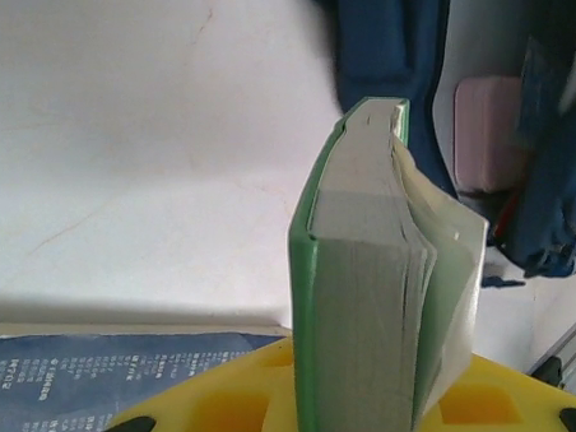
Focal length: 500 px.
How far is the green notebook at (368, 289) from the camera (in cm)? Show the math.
True size ≈ 2.1 cm
Edges: (292, 289), (478, 289)
Size in the image = 478 − 292 = 186 px
Distance = focal length × true size / size in the image = 500 × 2.1 / 186 = 5.6 cm
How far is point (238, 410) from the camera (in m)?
0.072
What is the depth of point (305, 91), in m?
0.304
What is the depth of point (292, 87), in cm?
29.6
